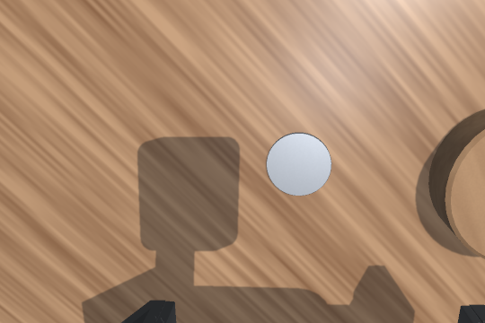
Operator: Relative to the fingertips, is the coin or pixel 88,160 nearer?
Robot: Should be the coin.
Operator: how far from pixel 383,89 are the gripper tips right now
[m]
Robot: It measures 0.086 meters.
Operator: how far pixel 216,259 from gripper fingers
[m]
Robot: approx 0.073 meters
